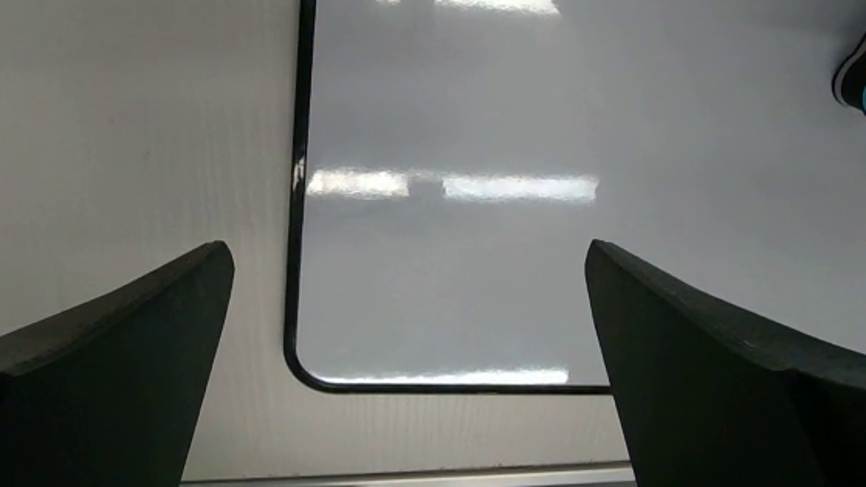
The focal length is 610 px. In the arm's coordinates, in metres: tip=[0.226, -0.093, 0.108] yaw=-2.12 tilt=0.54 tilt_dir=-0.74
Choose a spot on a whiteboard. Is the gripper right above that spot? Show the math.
Whiteboard: at (581, 14)
Spot straight below the gripper: (381, 140)
Error right in the picture ≈ 0.078 m
Error up in the picture ≈ 0.048 m
Picture right, in the arm's axes = (cos(yaw), sin(yaw)) = (cos(-2.12), sin(-2.12)) = (-0.522, -0.853)
Picture up, in the arm's axes = (-sin(yaw), cos(yaw)) = (0.853, -0.522)
Move = error right × picture right + error up × picture up = 0.078 × (-0.522, -0.853) + 0.048 × (0.853, -0.522) = (0.000, -0.092) m
New position = tip + move = (0.226, -0.093) + (0.000, -0.092) = (0.226, -0.185) m
Distance to move = √(0.000² + (-0.092)²) = 0.092 m
Lined up (within 0.02 m)? 0.092 ≥ 0.02, so no
